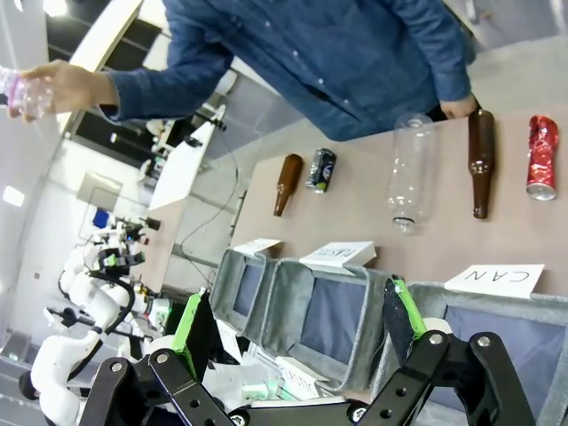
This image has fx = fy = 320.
Q: need distance the black-and-silver can @ (321,169) to the spot at (544,171)
A: 55.1 cm
Q: Which has the larger distance to the camera, the red can @ (540,156) or the spot at (55,281)?
A: the spot at (55,281)
Q: Is the spot at (147,302) further back in the scene than the black-and-silver can @ (321,169)?
A: yes
